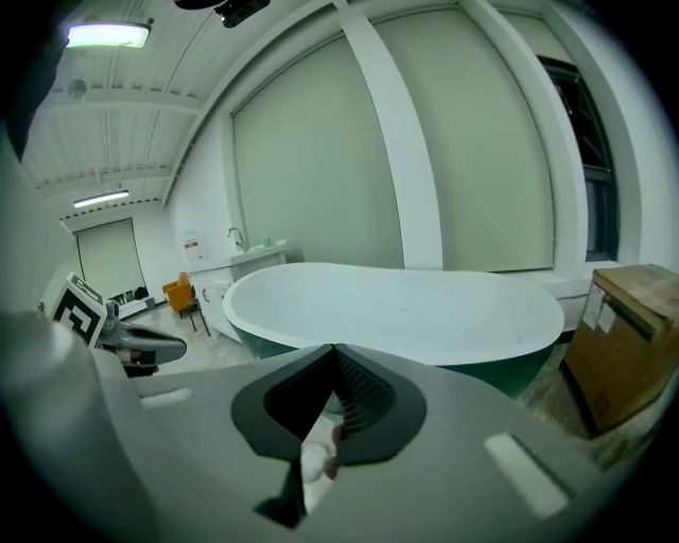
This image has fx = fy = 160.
Estimate the true distance between the point at (x=273, y=212) and the point at (x=465, y=206). No need to be exact. Answer: 1.41 m
Check if the point at (x=273, y=212) is closer to camera than the point at (x=357, y=278). Answer: no
What is the depth value of the point at (x=437, y=149)? No need to be exact. Answer: 0.68 m
Estimate depth: the point at (x=321, y=227). No need to be exact. Answer: 1.15 m
Relative to the camera, is the point at (x=225, y=317) farther off than the point at (x=465, y=206)? Answer: yes
Work out how far the point at (x=407, y=184) is from the camera's viewpoint. No need to be exact. Answer: 0.71 m
